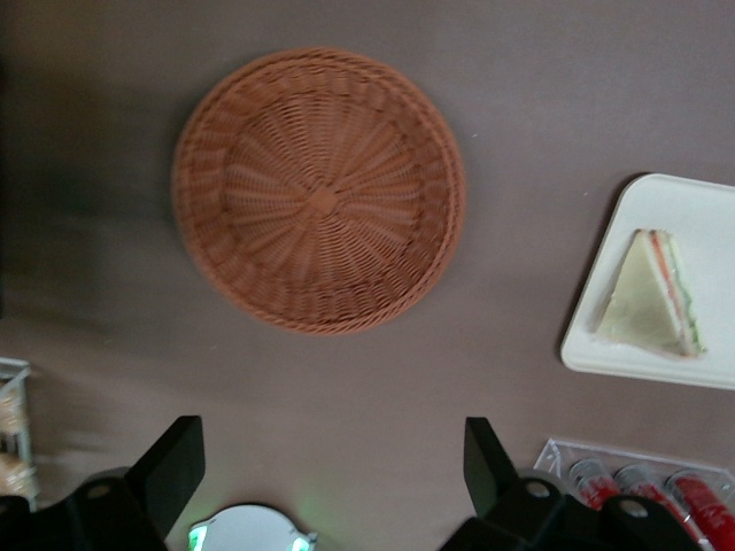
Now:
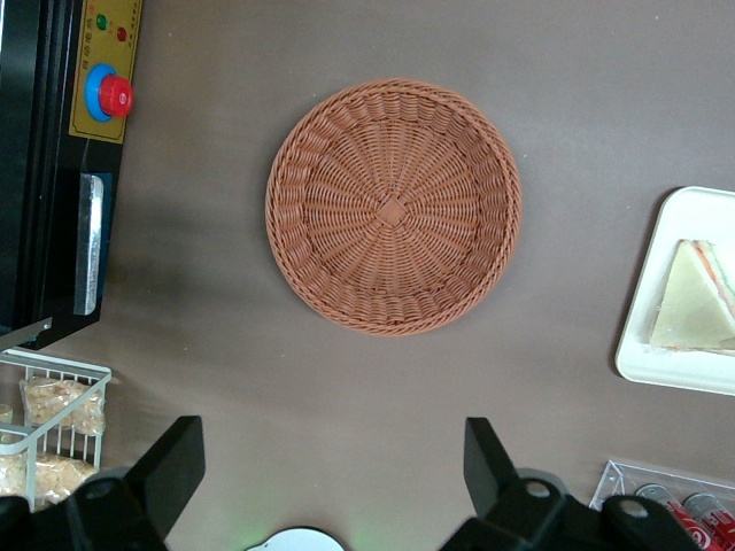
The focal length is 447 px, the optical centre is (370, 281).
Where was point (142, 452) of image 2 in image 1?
[75, 441]
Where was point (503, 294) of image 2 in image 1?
[448, 285]
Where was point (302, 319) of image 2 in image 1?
[232, 311]
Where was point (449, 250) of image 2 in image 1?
[388, 241]
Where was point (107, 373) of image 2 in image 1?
[24, 367]
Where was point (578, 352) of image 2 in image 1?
[524, 342]
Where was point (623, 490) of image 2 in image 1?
[559, 466]
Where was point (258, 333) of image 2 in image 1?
[186, 325]
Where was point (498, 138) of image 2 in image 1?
[440, 122]
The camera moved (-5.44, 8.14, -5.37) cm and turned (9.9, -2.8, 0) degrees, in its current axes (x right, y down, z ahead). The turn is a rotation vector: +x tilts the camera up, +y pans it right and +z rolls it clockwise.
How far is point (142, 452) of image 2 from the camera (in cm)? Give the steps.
Same point in image 1: (75, 441)
Lens distortion: small
Corrected for the turn = (75, 441) rotated by (-9.9, 2.8, 0) degrees = (83, 528)
Shift in y = 528 − 452 = 76 px
Pixels from centre = 528 − 281 = 247 px
Depth = (focal length × move down − pixels from centre × move ahead) / shift = (447 × 8.14 − 247 × (-5.37)) / 76 = (3638.58 − (-1326.39)) / 76 = 4964.97 / 76 = 65.3 cm
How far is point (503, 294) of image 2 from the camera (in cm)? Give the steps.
Same point in image 1: (448, 285)
Lens distortion: small
Corrected for the turn = (448, 285) rotated by (-9.9, 2.8, 0) degrees = (472, 364)
Shift in y = 364 − 294 = 70 px
Pixels from centre = 364 − 281 = 83 px
Depth = (focal length × move down − pixels from centre × move ahead) / shift = (447 × 8.14 − 83 × (-5.37)) / 70 = (3638.58 − (-445.71)) / 70 = 4084.29 / 70 = 58.3 cm
